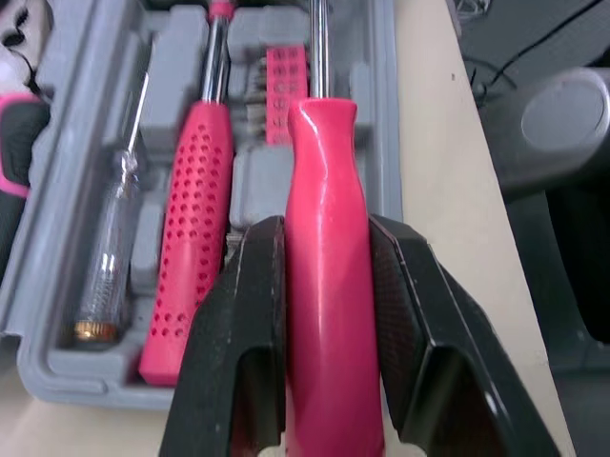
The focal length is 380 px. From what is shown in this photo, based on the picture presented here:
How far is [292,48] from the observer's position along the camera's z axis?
0.493 ft

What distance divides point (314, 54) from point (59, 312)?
0.425 ft

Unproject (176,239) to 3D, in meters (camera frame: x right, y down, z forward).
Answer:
(-0.044, 0.004, 0.128)

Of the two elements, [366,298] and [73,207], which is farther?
[73,207]

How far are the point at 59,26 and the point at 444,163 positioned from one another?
179mm

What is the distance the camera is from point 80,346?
0.123 m

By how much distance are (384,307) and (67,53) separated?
0.171 meters

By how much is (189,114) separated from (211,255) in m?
0.058

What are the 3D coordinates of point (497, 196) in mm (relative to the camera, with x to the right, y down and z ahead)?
(76, -12, 149)

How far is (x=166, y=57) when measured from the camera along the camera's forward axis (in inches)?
6.21

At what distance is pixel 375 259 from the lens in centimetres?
8.3

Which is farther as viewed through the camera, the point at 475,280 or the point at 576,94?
the point at 576,94

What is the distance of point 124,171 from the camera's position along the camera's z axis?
0.143 metres

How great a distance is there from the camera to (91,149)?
0.140 metres

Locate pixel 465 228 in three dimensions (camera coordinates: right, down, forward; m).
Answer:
(0.062, 0.000, 0.146)

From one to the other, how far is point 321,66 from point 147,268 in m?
0.099

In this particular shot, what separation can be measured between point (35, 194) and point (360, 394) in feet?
0.437

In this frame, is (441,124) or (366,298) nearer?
(366,298)

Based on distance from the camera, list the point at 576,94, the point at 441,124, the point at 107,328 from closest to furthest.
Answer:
the point at 107,328 < the point at 441,124 < the point at 576,94

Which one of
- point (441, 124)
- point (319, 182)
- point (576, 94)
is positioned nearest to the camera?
point (319, 182)

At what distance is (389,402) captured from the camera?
0.070 m

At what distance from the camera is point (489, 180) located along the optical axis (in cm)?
15.1

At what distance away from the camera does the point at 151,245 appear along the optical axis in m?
0.137
